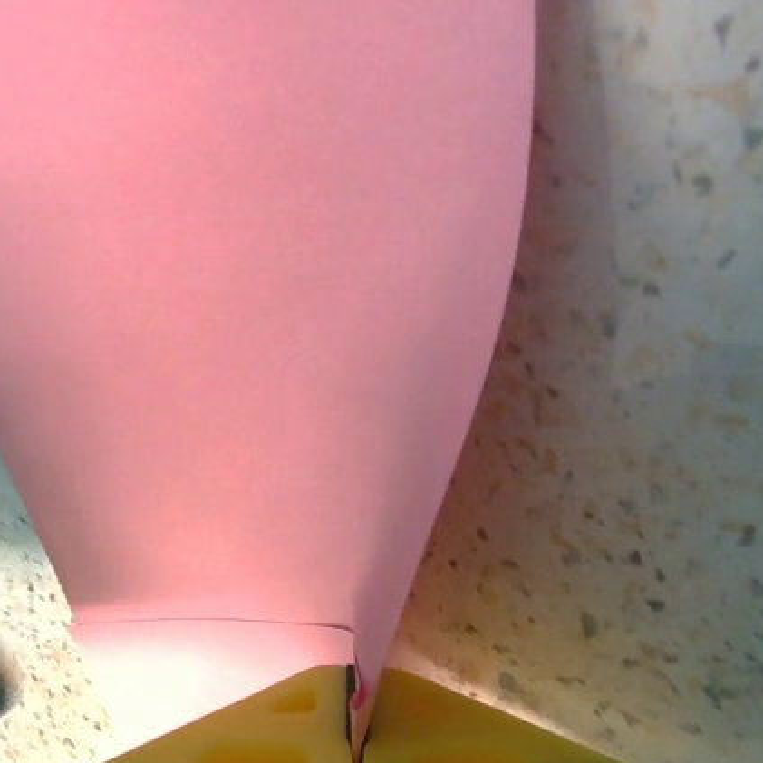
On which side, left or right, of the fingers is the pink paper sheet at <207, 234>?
Going by the photo, left.
